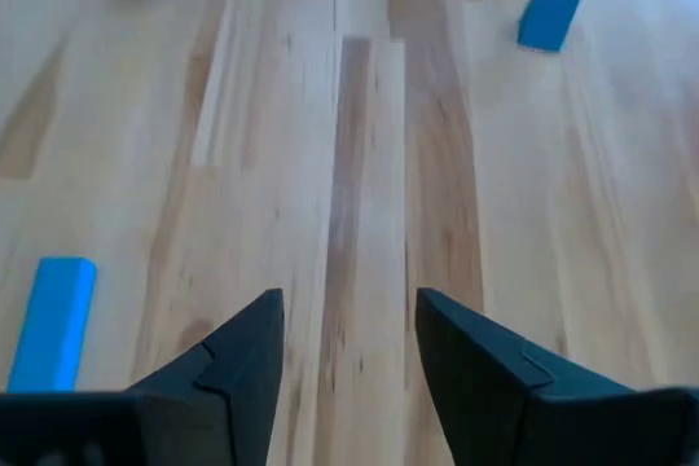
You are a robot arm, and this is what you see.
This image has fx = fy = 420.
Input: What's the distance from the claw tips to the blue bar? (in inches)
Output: 6.7 in
